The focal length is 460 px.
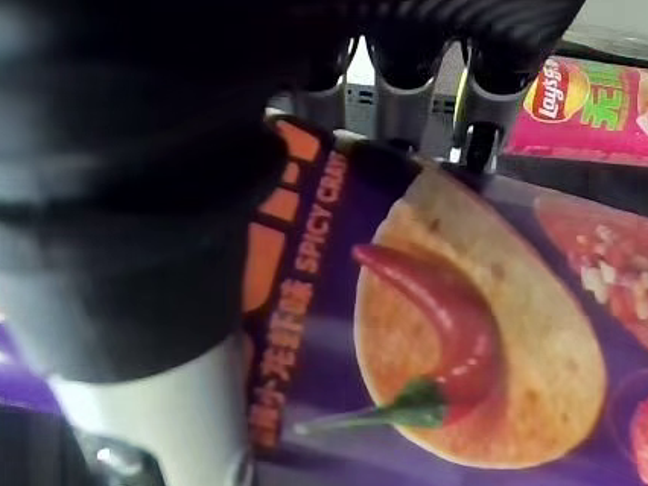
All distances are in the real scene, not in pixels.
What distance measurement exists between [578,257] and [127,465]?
9.1 cm

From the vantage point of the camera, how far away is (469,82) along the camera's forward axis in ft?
0.36

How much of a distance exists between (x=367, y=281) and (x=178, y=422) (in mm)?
40

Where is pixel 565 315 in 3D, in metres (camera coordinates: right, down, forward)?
(0.047, 0.014, 0.090)

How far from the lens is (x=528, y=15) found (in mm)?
74

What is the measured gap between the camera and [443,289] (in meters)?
0.09

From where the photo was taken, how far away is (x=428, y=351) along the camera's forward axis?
8.5 cm

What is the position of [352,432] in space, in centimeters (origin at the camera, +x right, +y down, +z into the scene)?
(0.5, 3.5, 8.4)

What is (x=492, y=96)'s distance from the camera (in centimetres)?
10.7

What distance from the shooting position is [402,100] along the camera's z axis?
0.12 meters

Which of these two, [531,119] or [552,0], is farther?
[531,119]

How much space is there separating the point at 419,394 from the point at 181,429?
0.04m

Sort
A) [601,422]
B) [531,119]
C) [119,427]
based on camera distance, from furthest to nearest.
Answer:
[531,119] > [601,422] > [119,427]

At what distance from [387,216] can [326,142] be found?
0.02 metres

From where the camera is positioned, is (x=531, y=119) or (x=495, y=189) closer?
(x=495, y=189)

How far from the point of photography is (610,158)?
12.89 inches

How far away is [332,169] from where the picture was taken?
9.5 centimetres

